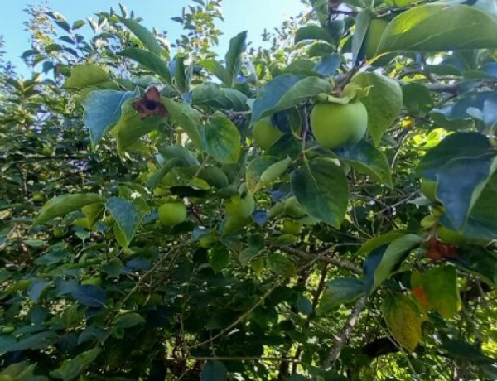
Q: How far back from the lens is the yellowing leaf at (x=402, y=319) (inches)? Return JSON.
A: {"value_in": 35.8}
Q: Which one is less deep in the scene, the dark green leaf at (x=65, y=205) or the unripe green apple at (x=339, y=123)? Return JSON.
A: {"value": "unripe green apple"}
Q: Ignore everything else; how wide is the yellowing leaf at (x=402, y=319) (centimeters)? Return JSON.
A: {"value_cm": 5.0}
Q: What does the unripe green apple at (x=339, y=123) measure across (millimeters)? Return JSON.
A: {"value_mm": 64}
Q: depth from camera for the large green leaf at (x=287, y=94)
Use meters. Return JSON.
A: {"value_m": 0.696}
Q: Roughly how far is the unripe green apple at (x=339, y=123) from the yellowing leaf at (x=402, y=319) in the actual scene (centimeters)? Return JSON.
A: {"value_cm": 33.5}
